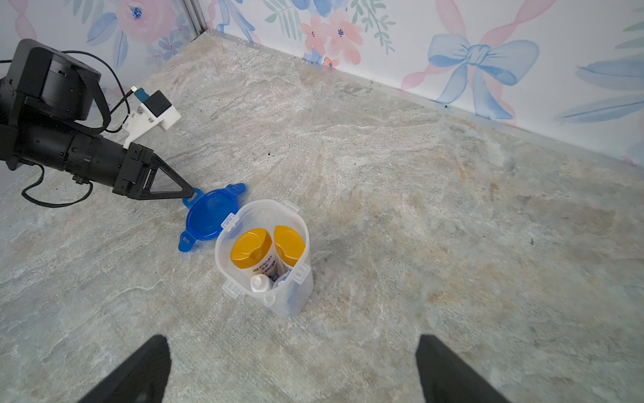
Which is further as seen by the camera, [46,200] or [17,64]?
[46,200]

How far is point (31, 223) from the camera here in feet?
1.306

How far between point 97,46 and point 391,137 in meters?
0.667

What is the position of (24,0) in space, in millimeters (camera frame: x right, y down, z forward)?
(-541, -343, 418)

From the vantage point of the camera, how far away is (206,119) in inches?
19.85

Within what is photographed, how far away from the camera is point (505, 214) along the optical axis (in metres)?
0.386

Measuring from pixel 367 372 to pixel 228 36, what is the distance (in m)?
0.761

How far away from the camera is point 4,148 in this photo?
23.6cm

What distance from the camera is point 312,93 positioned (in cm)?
52.8

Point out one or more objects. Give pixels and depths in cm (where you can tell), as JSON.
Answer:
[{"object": "round blue lid", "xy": [207, 215], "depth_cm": 39.0}, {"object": "clear plastic cup", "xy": [293, 300]}, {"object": "small white cap", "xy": [259, 283]}]

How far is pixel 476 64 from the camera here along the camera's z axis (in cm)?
43.6

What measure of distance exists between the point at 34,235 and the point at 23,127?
23.7 centimetres

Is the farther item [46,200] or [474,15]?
[46,200]

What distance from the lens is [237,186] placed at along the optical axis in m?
0.415

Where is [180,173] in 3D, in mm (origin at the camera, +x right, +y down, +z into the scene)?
(-253, -46, 438)

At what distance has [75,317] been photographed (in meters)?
0.324

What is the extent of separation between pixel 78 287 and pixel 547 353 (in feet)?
1.959

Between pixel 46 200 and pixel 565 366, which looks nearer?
pixel 565 366
